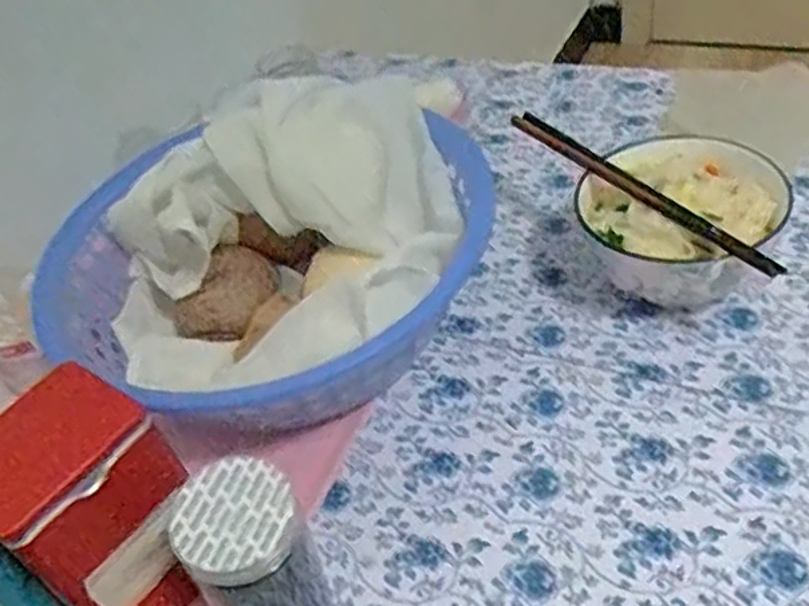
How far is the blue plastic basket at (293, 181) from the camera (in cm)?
54.3
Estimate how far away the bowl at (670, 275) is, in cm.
54.6
